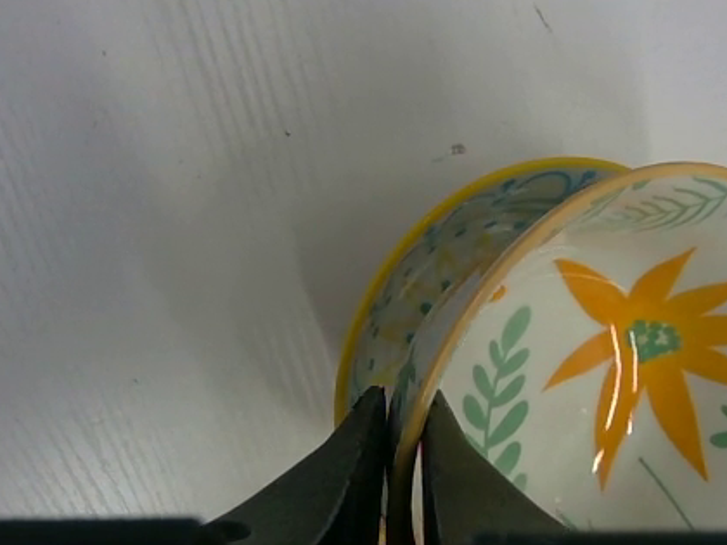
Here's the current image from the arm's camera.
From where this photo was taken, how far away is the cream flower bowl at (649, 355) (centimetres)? 18.2 centimetres
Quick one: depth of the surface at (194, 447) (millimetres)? 201 millimetres
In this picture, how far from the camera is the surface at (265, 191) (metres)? 0.195 metres
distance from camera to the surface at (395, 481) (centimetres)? 11.8 centimetres
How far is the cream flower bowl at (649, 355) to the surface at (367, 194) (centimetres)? 9.4 centimetres
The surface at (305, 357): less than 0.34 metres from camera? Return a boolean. true
